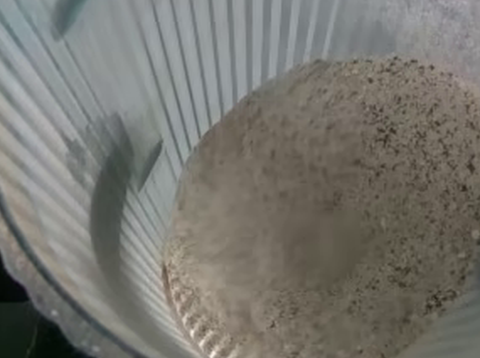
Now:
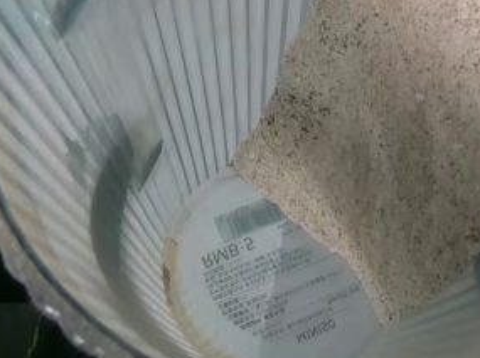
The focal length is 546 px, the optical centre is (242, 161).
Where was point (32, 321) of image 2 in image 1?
on the gripper
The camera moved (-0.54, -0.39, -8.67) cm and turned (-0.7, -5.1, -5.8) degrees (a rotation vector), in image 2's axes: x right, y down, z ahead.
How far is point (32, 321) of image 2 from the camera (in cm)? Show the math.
In image 1: it moves with the camera, so can't triangulate
Depth by eye: about 7.6 cm
